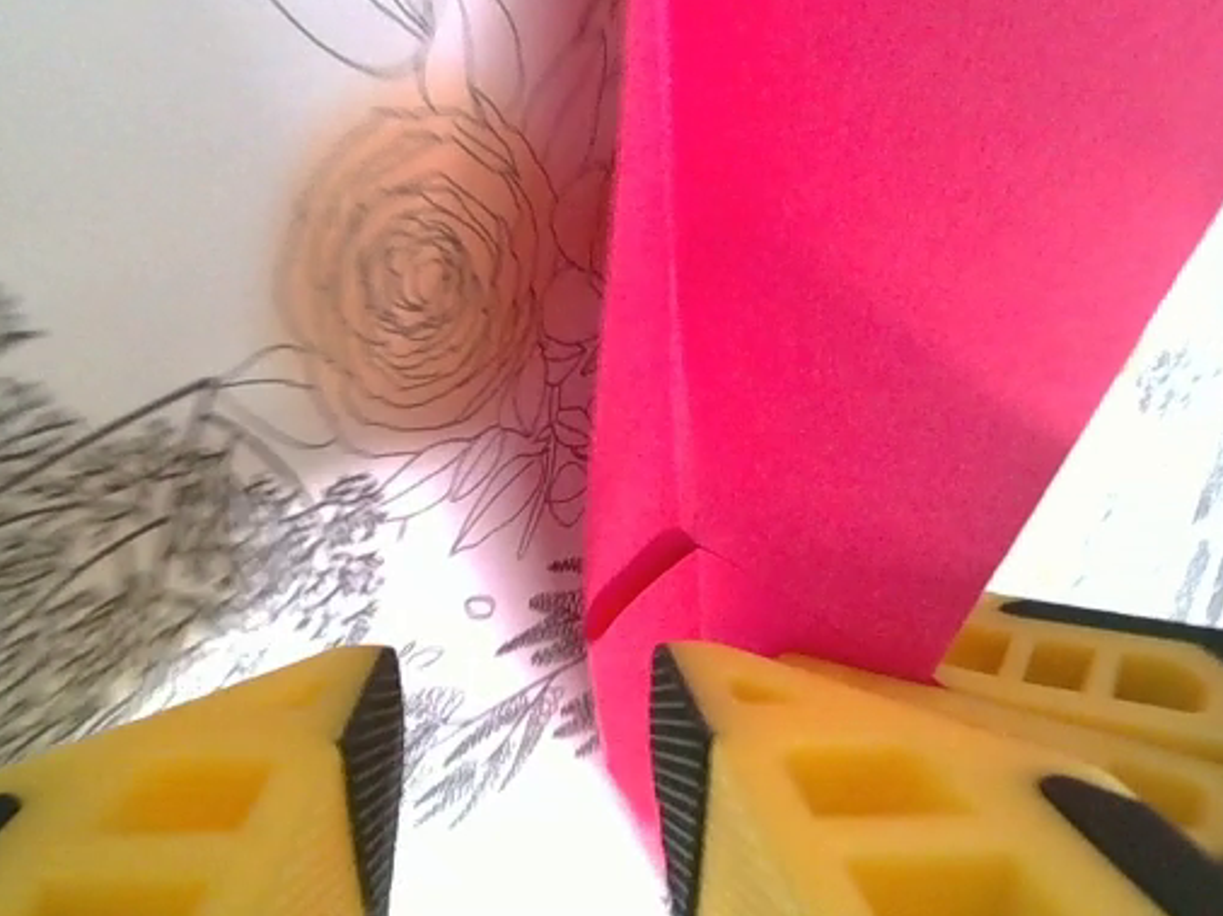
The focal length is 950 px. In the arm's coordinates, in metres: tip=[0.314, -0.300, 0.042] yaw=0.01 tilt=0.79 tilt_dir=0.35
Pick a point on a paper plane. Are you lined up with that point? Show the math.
Paper plane: pixel (888, 242)
Spot straight below the gripper: (366, 590)
Gap right in the image ≈ 0.046 m
Gap up in the image ≈ 0.041 m
Image right, in the arm's axes = (cos(yaw), sin(yaw)) = (cos(0.01), sin(0.01)) = (1.000, 0.010)
Image up, in the arm's axes = (-sin(yaw), cos(yaw)) = (-0.010, 1.000)
Move = gap right * image right + gap up * image up = 0.046 * (1.000, 0.010) + 0.041 * (-0.010, 1.000) = (0.046, 0.041) m
Target = tip + move = (0.314, -0.300) + (0.046, 0.041) = (0.360, -0.259) m
Length of the move = sqrt(0.046^2 + 0.041^2) = 0.062 m
Lined up (within 0.02 m)? 0.062 >= 0.02, so no
